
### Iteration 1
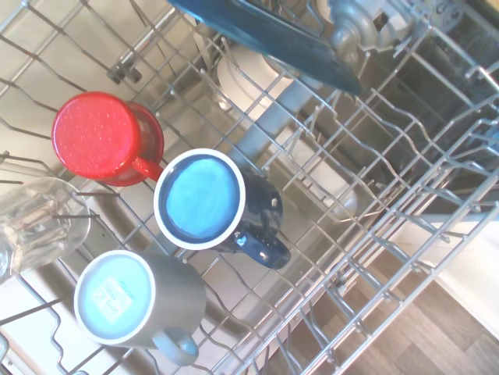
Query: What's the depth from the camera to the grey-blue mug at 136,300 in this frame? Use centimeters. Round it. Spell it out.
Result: Thirty-seven centimetres

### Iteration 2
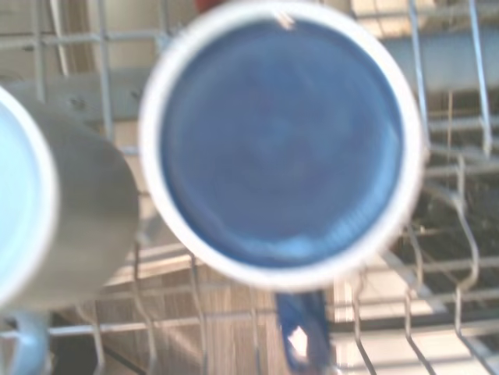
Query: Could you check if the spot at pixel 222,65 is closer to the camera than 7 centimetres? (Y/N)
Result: N
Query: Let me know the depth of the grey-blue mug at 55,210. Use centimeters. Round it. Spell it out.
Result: Fourteen centimetres
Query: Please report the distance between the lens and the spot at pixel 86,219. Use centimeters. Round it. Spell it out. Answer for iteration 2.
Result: Seventeen centimetres
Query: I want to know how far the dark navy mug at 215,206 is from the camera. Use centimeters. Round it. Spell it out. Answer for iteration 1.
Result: Thirty-eight centimetres
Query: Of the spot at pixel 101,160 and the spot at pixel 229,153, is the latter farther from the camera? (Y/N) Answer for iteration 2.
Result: N
